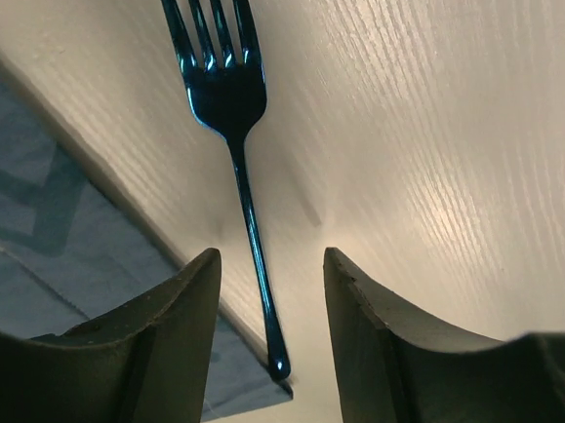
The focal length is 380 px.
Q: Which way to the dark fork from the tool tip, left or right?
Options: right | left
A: left
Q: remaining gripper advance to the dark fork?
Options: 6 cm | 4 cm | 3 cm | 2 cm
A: 2 cm
